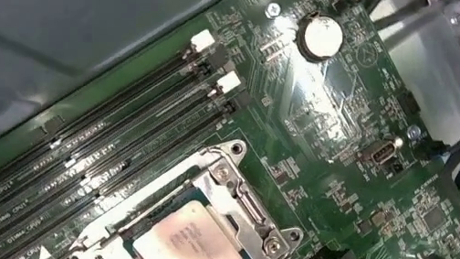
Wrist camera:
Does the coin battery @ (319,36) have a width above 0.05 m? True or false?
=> False.
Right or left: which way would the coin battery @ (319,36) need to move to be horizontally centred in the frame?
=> Left.
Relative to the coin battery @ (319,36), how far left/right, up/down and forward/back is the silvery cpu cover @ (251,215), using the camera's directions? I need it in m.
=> 0.034 m to the left, 0.089 m down and 0.004 m forward.
